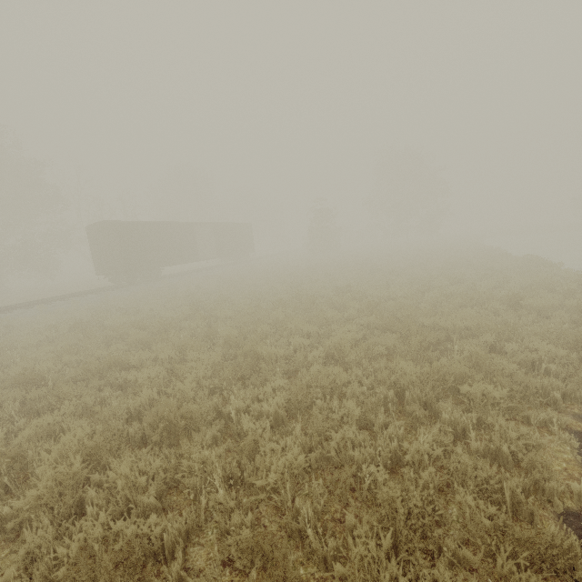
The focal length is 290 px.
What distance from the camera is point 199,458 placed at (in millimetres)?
3621

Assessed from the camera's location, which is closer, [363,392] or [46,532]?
[46,532]

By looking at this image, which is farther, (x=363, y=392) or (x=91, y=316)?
(x=91, y=316)

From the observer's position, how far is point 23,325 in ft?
46.1

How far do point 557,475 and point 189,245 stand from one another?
90.1 ft

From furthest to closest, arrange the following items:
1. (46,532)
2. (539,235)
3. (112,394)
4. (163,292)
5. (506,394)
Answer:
(539,235) → (163,292) → (112,394) → (506,394) → (46,532)

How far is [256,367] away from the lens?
607cm

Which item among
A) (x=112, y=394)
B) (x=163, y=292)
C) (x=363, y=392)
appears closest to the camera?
(x=363, y=392)

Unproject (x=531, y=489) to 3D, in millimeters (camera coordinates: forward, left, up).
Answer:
(3045, -2517, -2079)

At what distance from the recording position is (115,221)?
812 inches

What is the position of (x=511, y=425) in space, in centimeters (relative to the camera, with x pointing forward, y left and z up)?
(371, -282, -171)

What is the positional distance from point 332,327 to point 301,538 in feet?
19.3

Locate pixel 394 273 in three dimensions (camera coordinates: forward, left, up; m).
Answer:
(16.06, -5.70, 0.98)

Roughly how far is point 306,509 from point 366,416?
6.37 feet

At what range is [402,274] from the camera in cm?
1566

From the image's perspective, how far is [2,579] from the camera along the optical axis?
2.42 metres

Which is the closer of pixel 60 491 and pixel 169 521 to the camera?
pixel 169 521

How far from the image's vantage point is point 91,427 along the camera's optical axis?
490cm

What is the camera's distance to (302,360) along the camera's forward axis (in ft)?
21.8

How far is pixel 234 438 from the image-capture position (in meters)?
4.64
